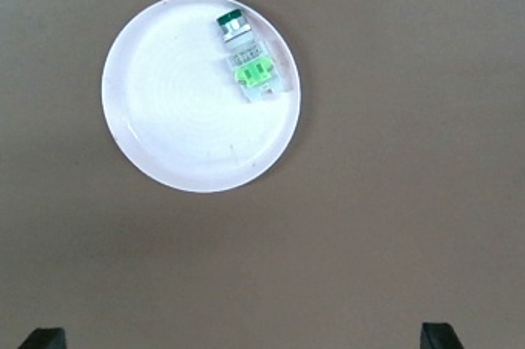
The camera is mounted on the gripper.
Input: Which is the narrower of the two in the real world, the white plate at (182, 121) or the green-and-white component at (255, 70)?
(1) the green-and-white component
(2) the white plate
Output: 1
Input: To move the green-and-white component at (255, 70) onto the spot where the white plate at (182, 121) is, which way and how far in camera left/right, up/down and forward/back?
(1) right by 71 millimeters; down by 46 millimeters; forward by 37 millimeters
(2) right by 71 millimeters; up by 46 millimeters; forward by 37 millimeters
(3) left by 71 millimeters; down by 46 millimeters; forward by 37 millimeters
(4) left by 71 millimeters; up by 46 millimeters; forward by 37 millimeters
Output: 3
